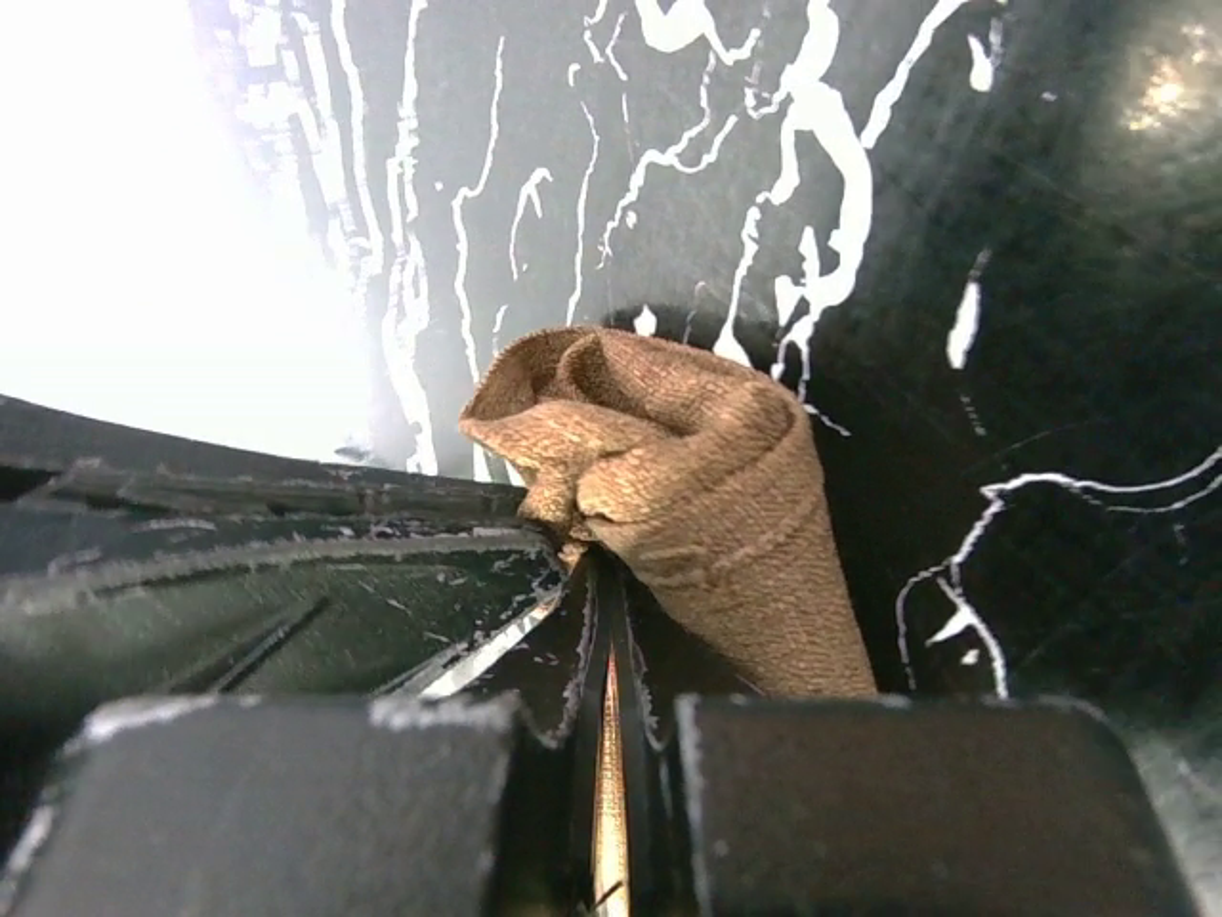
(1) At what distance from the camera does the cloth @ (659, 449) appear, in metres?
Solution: Somewhere near 0.101 metres.
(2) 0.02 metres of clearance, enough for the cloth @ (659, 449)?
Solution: No.
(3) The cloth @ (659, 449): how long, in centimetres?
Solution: I'd say 6.7 centimetres.
